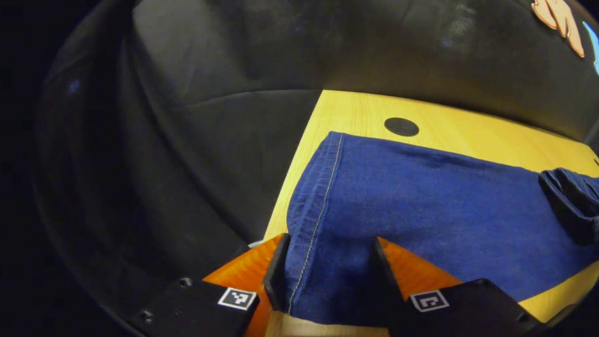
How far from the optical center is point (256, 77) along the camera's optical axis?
0.36 m

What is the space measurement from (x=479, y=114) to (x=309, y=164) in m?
0.38

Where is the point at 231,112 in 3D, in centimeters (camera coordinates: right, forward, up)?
(-14.5, 40.5, 13.0)

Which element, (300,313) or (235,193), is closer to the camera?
(300,313)

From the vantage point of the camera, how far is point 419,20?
21.2cm

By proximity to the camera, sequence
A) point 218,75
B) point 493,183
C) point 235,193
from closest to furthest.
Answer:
point 493,183 → point 218,75 → point 235,193

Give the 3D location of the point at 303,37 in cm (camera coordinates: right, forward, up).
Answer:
(-0.4, 29.7, 25.8)

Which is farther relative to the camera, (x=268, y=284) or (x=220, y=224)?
(x=220, y=224)

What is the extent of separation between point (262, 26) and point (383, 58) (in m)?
0.23

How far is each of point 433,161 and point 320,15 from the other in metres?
0.31

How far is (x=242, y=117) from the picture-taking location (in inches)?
16.28

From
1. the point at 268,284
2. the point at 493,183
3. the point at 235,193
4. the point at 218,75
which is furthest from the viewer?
the point at 235,193

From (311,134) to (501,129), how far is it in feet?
1.23

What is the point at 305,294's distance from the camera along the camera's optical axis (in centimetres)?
11.3

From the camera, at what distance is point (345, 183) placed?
19.9 cm

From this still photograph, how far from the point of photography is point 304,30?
11.26 inches

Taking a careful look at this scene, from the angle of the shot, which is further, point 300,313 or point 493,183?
point 493,183

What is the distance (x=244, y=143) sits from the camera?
17.63 inches

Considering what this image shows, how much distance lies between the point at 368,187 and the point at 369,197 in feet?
0.04

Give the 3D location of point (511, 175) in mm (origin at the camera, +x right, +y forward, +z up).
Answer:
(271, 163, -14)

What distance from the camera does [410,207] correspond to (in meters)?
0.17

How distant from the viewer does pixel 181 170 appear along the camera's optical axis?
45.6 cm

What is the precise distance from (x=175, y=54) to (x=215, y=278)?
17.18 inches
